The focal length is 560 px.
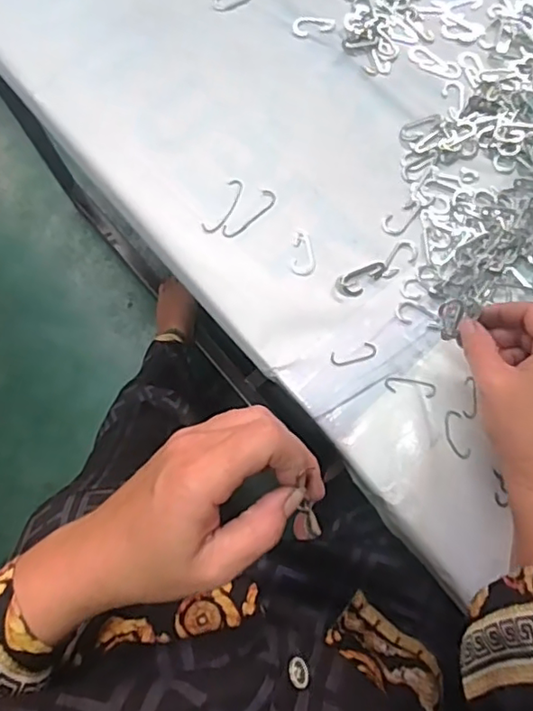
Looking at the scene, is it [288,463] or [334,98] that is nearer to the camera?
[288,463]

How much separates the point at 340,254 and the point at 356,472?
0.537 ft

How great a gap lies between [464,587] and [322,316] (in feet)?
0.67

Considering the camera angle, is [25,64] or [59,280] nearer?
[25,64]

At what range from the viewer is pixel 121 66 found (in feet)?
1.58

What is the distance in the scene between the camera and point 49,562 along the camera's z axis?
28.4cm

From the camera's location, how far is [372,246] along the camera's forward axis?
1.446 feet

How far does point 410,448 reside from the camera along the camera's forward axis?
410 millimetres

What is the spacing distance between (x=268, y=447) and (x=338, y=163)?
286 millimetres

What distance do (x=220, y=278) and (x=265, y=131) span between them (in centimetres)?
14.1

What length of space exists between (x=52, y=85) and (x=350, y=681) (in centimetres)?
49.6

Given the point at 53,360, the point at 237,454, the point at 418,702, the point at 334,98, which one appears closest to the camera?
the point at 237,454

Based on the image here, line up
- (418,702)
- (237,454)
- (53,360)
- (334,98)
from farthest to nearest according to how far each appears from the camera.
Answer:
(53,360)
(334,98)
(418,702)
(237,454)

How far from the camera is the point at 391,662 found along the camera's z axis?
0.43 metres

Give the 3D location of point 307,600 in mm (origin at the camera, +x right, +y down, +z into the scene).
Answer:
(33, 194, 481)

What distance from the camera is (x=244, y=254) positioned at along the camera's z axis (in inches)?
17.33

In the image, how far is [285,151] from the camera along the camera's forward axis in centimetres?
46.1

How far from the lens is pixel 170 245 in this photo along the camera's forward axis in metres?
0.44

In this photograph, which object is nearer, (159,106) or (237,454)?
(237,454)

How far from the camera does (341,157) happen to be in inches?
18.00

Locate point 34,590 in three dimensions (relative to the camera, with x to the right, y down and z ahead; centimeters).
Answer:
(-11.0, 11.0, 27.9)

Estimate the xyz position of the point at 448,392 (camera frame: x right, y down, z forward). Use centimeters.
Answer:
(13.4, 2.4, 42.2)

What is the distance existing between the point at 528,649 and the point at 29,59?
567mm
